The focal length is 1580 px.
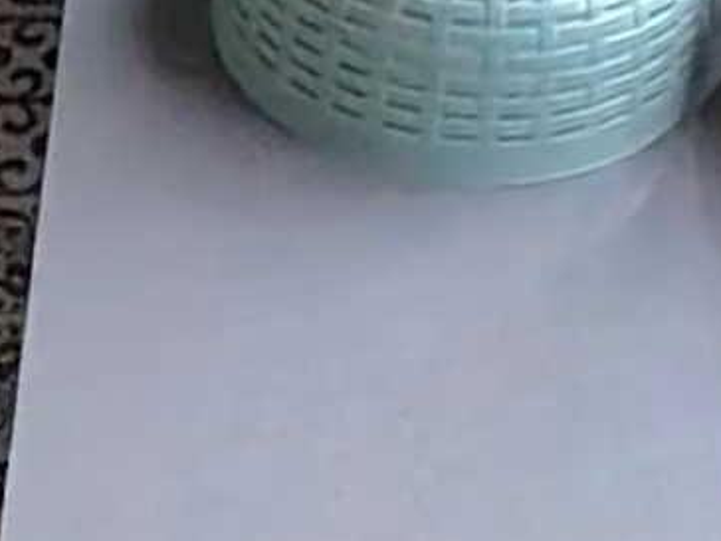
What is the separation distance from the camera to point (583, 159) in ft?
2.333

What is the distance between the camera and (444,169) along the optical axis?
0.693 metres

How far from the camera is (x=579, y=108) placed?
2.275 ft

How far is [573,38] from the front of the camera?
0.671 meters

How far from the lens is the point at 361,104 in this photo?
689mm

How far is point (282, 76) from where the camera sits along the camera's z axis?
69.5 cm

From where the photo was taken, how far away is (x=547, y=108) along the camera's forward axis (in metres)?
0.687

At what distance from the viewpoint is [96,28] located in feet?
2.564

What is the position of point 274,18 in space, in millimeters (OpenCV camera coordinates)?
(-38, -110, 688)

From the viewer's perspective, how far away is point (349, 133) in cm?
69.9
